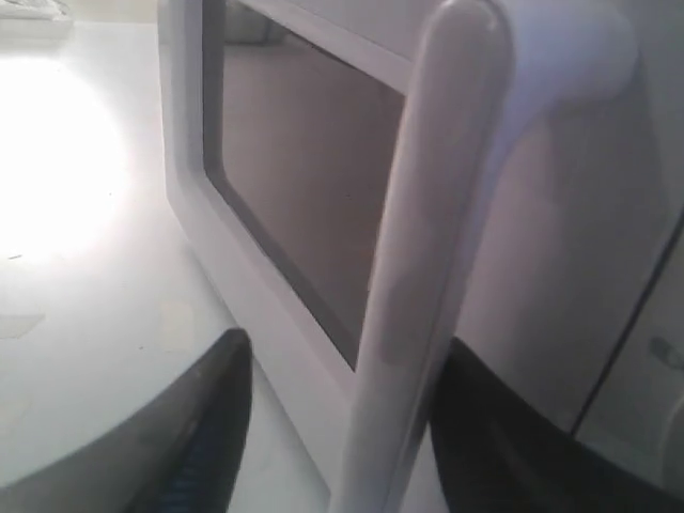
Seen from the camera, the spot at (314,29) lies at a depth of 7.4 inches.
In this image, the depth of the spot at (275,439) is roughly 10.8 inches.
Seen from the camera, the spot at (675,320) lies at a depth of 3.5 inches.
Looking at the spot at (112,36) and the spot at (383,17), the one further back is the spot at (112,36).
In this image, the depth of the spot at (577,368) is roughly 4.1 inches.
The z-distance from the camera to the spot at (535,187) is 4.1 inches.
